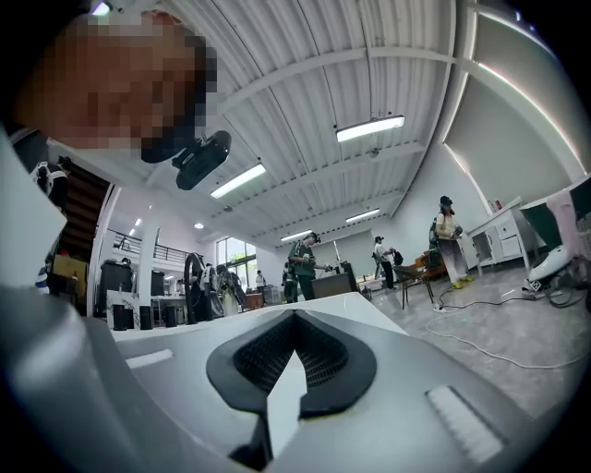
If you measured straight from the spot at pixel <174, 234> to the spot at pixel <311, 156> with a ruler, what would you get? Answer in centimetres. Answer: Approximately 495.2 centimetres.
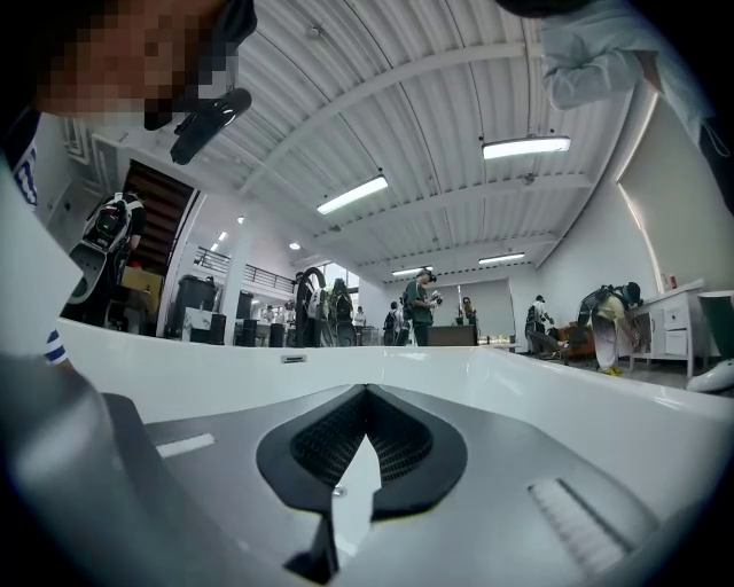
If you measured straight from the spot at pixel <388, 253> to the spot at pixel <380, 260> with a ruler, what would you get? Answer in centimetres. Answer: Approximately 38.9 centimetres.
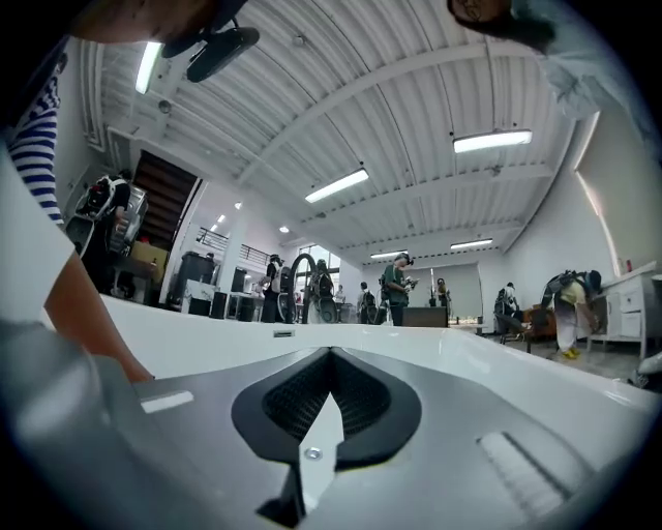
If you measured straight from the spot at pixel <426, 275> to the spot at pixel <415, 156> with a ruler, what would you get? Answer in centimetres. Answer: Approximately 342.1 centimetres.
